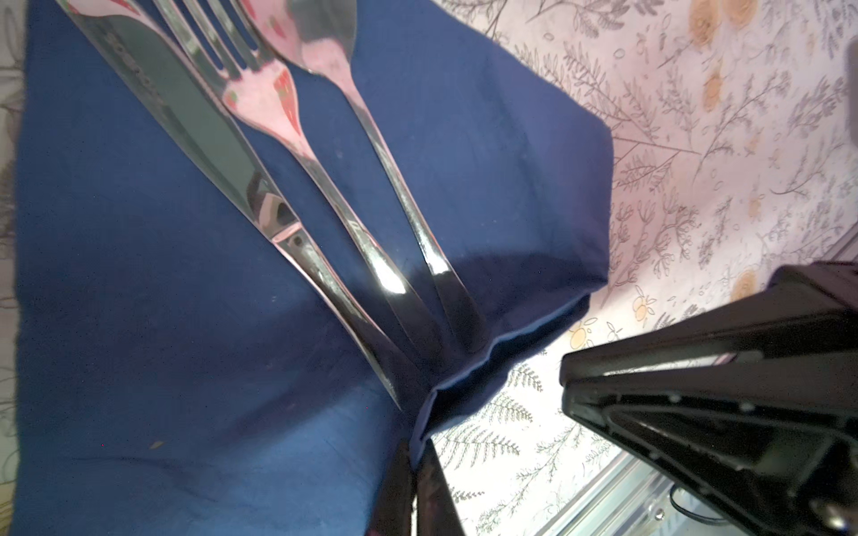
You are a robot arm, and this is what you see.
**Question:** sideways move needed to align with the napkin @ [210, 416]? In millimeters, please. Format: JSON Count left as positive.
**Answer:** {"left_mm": 70}

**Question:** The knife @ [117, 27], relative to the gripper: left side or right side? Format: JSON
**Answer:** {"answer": "left"}

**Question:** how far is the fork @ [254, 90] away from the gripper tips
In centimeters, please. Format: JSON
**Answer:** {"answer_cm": 11.6}

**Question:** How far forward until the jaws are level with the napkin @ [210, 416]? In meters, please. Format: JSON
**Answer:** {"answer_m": 0.012}

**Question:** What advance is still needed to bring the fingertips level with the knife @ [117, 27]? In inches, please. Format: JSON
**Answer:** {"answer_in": 1.5}

